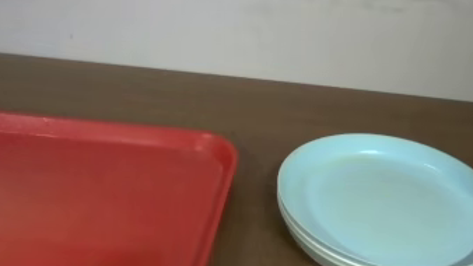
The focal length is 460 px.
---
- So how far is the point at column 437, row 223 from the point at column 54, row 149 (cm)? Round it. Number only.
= 36
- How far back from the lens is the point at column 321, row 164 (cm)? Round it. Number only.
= 41
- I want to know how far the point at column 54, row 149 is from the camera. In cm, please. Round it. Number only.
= 46
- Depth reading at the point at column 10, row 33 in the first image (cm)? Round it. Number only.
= 67
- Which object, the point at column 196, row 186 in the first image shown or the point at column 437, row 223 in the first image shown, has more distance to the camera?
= point at column 196, row 186 in the first image shown
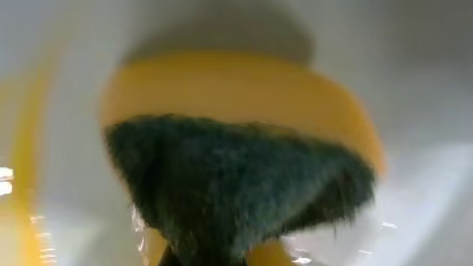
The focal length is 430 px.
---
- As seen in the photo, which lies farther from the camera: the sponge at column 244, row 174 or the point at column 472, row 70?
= point at column 472, row 70
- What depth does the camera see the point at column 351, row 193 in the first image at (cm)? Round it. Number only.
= 39
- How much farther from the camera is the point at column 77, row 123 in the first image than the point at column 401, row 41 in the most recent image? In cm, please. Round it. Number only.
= 36
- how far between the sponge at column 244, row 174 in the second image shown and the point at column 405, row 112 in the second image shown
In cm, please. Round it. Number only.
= 6
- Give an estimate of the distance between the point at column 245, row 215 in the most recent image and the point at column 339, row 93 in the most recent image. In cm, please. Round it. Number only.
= 5
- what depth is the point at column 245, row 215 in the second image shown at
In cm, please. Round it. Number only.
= 8
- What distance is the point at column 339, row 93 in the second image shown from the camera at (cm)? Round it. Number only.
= 11
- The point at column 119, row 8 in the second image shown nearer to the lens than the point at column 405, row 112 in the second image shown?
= yes
